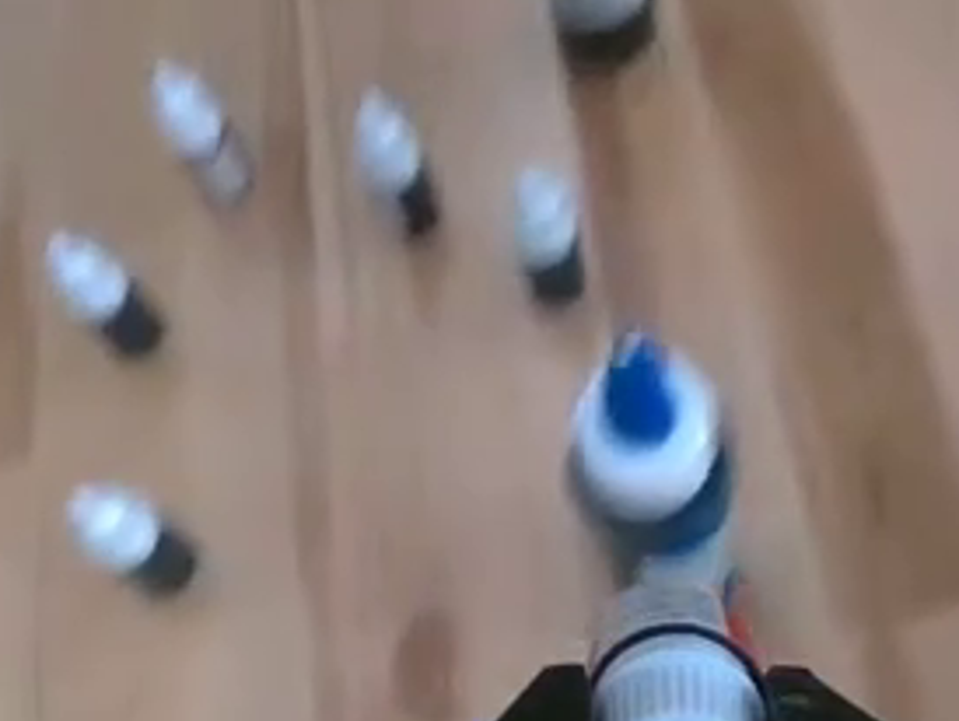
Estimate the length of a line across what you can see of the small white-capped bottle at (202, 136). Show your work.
Real span ≈ 4.8 cm
Endpoints: (156, 66), (243, 197)
Span in pixels = √((243 − 156)² + (197 − 66)²) = 157 px
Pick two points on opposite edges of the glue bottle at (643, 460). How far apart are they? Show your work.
Real span ≈ 3.3 cm
Endpoints: (572, 457), (729, 464)
Span in pixels = √((729 − 572)² + (464 − 457)²) = 157 px
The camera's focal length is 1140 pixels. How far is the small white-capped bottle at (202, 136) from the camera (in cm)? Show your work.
Depth = focal length × real span / span in pixels = 1140 × 4.8 / 157 = 34.9 cm
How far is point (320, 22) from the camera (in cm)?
40.1
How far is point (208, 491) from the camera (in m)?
0.335
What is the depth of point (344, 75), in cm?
39.0
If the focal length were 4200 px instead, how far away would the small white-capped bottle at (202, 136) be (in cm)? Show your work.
Depth = focal length × real span / span in pixels = 4200 × 4.8 / 157 = 128.4 cm
